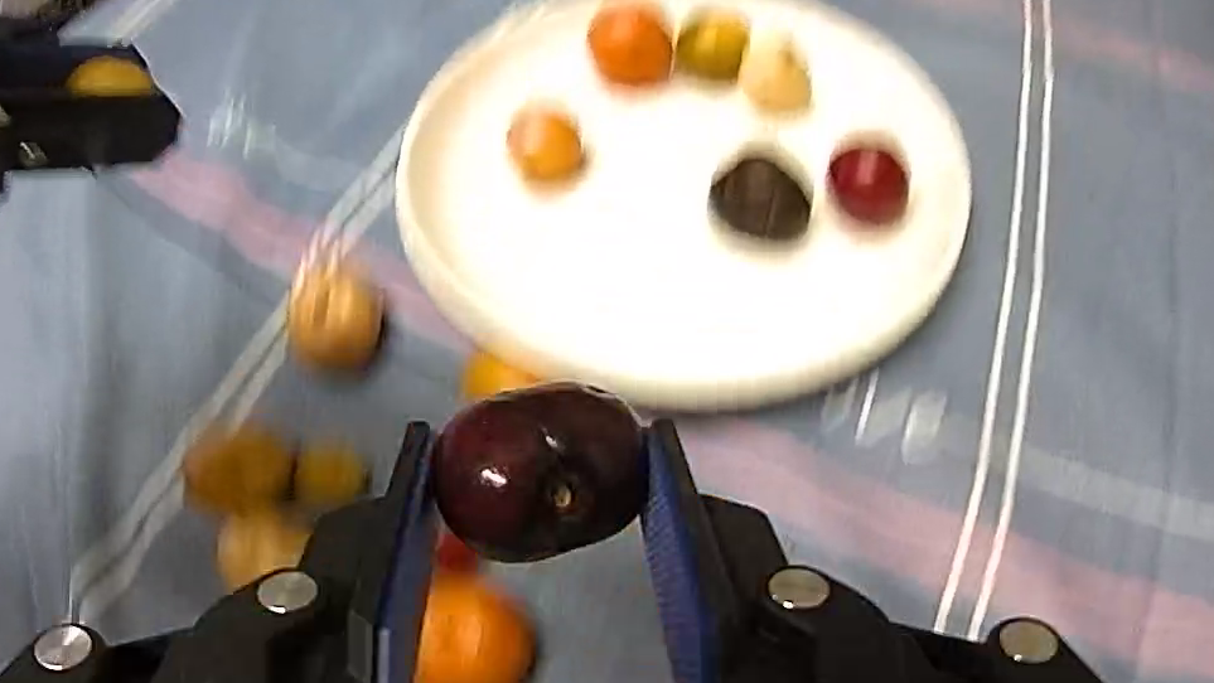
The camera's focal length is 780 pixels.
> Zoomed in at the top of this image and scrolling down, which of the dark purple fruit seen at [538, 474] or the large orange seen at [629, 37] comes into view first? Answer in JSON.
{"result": "the large orange"}
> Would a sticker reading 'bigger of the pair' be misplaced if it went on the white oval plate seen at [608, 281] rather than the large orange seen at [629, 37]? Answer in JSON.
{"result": "no"}
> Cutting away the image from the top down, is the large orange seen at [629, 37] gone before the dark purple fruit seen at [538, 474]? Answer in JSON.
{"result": "yes"}
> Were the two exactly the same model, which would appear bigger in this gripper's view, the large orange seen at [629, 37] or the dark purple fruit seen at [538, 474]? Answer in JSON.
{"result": "the dark purple fruit"}
